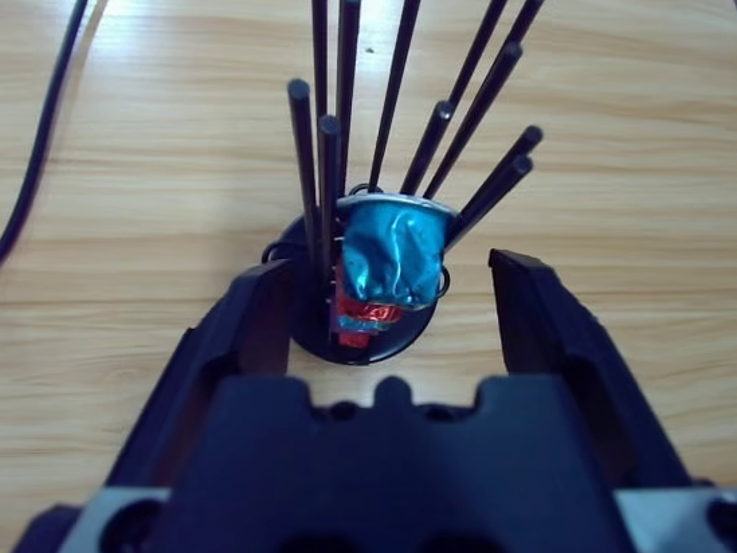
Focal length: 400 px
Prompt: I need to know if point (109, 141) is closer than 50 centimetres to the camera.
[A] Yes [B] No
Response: A

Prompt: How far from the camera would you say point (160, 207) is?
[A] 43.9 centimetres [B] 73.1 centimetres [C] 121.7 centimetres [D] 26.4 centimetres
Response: D

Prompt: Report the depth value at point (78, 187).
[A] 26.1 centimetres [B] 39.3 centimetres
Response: A

